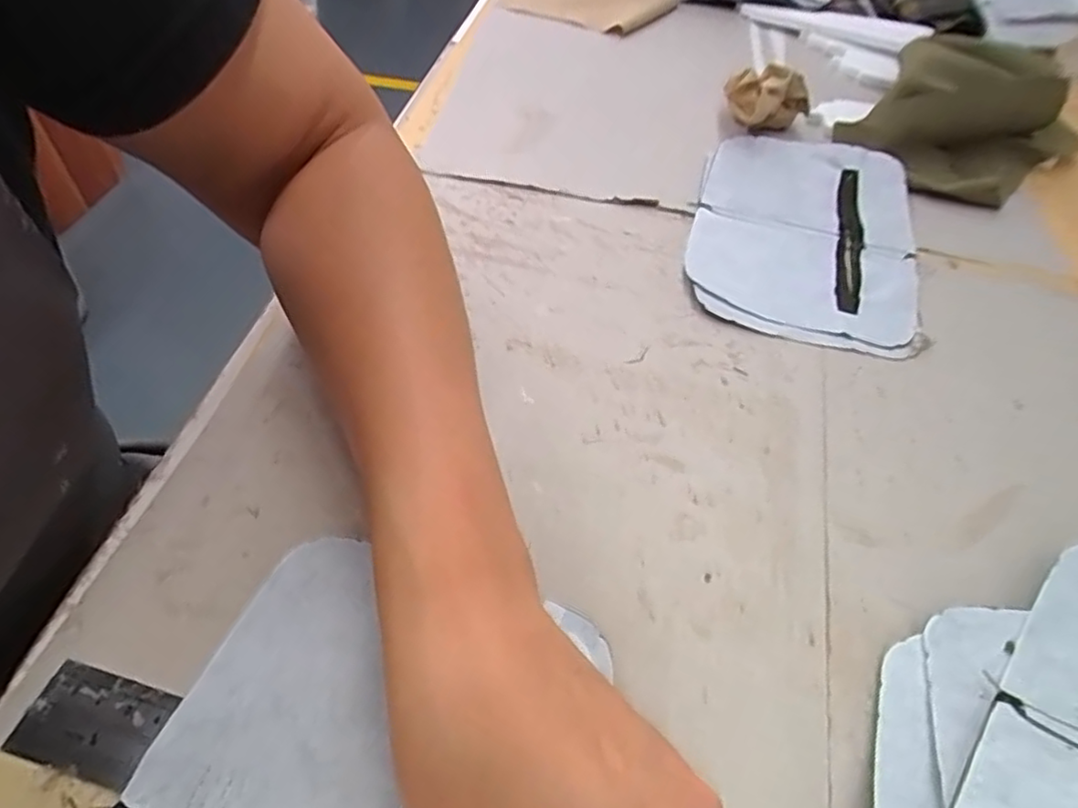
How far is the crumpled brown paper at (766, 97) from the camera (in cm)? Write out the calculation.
Opposite edges: (724, 95), (808, 95)
Physical span ≈ 6.5 cm
Span in pixels = 808 - 724 = 84 px
Focal length ≈ 640 px
Depth = focal length × physical span / span in pixels = 640 × 6.5 / 84 = 49.5 cm
